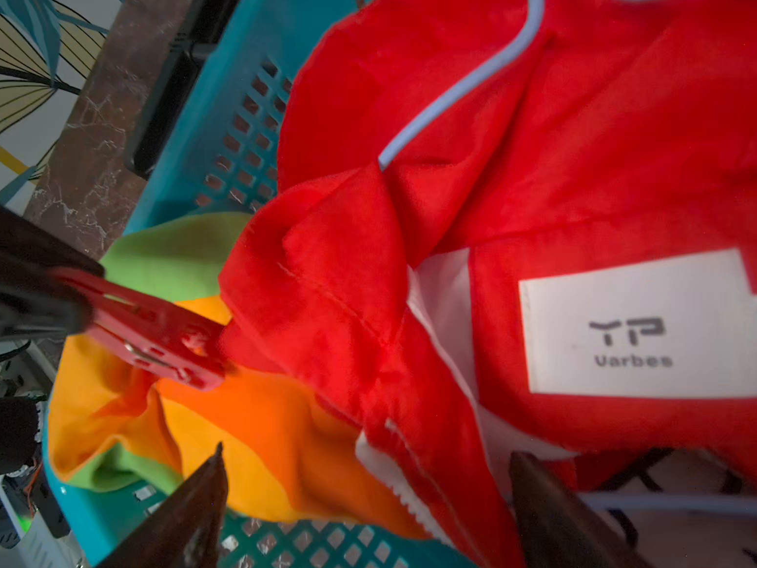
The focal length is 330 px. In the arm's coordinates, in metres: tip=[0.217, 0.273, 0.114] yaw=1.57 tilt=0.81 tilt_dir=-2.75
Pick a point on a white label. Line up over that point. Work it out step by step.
White label: at (649, 329)
Where the gripper would land: (368, 470)
Gap right in the image ≈ 0.075 m
Gap up in the image ≈ 0.036 m
Image right, in the arm's axes = (cos(yaw), sin(yaw)) = (cos(1.57), sin(1.57)) = (0.001, 1.000)
Image up, in the arm's axes = (-sin(yaw), cos(yaw)) = (-1.000, 0.001)
Move = gap right × image right + gap up × image up = 0.075 × (0.001, 1.000) + 0.036 × (-1.000, 0.001) = (-0.036, 0.075) m
New position = tip + move = (0.217, 0.273) + (-0.036, 0.075) = (0.181, 0.348) m
Distance to move = √((-0.036)² + 0.075²) = 0.083 m
Lined up before the move (within 0.02 m)? 0.083 ≥ 0.02, so no
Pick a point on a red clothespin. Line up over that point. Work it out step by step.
Red clothespin: at (162, 338)
Where the gripper would land: (368, 470)
Gap right in the image ≈ -0.060 m
Gap up in the image ≈ 0.035 m
Image right, in the arm's axes = (cos(yaw), sin(yaw)) = (cos(1.57), sin(1.57)) = (0.001, 1.000)
Image up, in the arm's axes = (-sin(yaw), cos(yaw)) = (-1.000, 0.001)
Move = gap right × image right + gap up × image up = -0.060 × (0.001, 1.000) + 0.035 × (-1.000, 0.001) = (-0.035, -0.060) m
New position = tip + move = (0.217, 0.273) + (-0.035, -0.060) = (0.182, 0.213) m
Distance to move = √((-0.035)² + (-0.060)²) = 0.069 m
Lined up before the move (within 0.02 m)? 0.069 ≥ 0.02, so no
